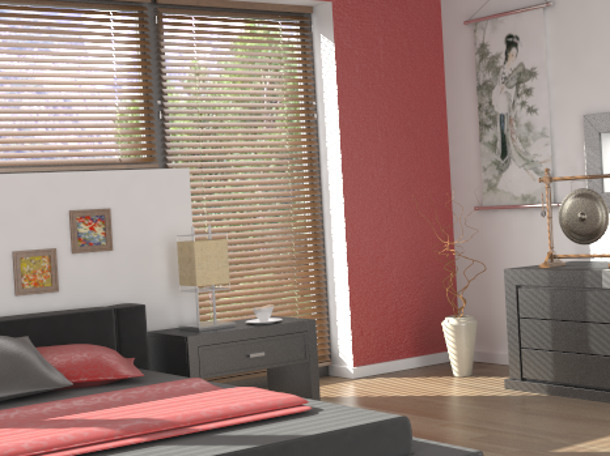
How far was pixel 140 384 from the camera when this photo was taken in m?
4.69

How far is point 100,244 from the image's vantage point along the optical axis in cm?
554

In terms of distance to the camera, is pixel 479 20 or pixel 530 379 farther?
pixel 479 20

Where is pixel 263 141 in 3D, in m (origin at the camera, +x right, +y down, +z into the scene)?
(-0.22, -0.47, 6.40)

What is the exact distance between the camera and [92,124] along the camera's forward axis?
19.2ft

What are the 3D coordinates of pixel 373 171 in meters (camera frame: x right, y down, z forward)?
(0.39, -0.32, 6.58)

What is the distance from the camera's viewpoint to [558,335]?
5481mm

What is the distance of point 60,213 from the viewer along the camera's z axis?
5442mm

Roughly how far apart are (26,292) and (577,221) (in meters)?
2.61

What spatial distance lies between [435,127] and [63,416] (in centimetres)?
353

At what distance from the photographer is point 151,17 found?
6053 millimetres

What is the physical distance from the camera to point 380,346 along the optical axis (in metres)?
6.59

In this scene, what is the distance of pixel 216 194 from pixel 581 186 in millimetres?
1947

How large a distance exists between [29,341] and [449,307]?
285 cm

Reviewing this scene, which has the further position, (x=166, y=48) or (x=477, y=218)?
(x=477, y=218)

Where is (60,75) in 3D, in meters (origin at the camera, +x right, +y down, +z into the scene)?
(-1.18, -0.74, 5.75)

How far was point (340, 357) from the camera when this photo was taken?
6.57m

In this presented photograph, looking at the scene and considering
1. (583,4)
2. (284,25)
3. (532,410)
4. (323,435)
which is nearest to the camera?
(323,435)

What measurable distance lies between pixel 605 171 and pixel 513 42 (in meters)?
0.95

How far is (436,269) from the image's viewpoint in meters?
6.83

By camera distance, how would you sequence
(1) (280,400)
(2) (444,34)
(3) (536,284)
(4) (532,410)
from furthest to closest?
(2) (444,34) → (3) (536,284) → (4) (532,410) → (1) (280,400)

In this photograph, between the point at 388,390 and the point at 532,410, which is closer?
the point at 532,410

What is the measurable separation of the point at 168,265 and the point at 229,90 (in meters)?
1.10
